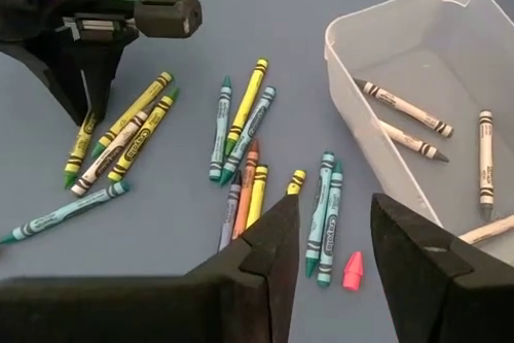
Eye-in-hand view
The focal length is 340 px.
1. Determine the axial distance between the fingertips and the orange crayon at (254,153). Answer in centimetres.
14.5cm
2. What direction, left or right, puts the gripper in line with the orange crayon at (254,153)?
Left
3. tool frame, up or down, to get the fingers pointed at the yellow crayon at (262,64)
Up
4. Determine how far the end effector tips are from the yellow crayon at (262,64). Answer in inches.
8.2in
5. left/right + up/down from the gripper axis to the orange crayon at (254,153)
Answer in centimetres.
Left: 5.0cm, then down: 3.4cm
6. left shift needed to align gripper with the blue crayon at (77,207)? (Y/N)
Y
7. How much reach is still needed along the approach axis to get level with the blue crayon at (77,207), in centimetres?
11.6cm
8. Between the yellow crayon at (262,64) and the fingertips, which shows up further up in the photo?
The yellow crayon at (262,64)
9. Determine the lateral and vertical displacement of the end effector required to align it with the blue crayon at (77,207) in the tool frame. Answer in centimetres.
Left: 17.5cm, then down: 6.4cm
